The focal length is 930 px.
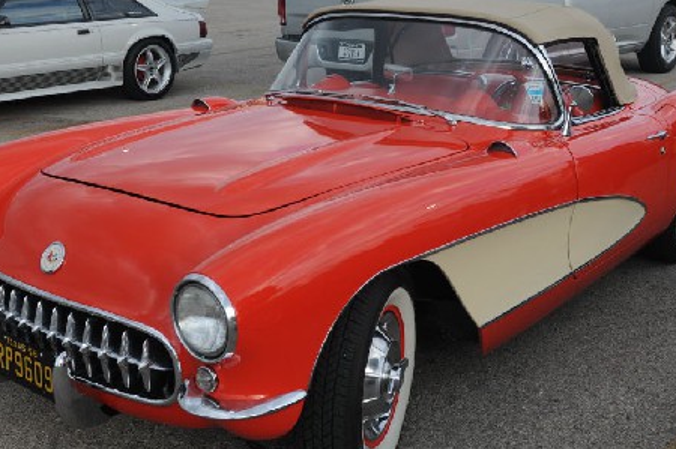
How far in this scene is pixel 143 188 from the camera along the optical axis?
3.20m

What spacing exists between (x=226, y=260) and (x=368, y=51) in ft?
6.16

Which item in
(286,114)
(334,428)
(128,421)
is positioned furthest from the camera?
(286,114)

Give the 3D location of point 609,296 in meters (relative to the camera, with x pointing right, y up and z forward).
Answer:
(1.35, -0.36, 4.68)

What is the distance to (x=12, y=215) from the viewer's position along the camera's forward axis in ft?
10.8

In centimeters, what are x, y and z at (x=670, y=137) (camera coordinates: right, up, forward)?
(160, 42, 450)

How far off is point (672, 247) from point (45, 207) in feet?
10.9

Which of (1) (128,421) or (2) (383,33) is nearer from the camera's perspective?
(1) (128,421)

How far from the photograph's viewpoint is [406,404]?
3229 millimetres

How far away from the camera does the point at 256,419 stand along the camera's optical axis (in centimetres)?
259

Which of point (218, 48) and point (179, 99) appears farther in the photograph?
point (218, 48)

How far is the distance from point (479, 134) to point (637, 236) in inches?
42.5

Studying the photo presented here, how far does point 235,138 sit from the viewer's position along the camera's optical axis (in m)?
3.71

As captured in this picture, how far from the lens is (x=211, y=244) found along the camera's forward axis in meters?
2.86

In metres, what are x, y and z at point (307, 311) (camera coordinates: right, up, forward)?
(-0.09, -0.24, 2.63)

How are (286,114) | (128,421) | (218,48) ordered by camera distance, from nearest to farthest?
(128,421) → (286,114) → (218,48)

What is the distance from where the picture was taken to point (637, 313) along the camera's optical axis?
4.49 meters

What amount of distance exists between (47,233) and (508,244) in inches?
62.9

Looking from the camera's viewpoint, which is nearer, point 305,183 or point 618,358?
point 305,183

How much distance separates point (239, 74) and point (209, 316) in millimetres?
9472

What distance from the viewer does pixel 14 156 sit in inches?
152

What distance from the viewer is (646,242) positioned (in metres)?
4.62

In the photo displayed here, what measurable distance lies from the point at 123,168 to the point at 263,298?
3.63 ft
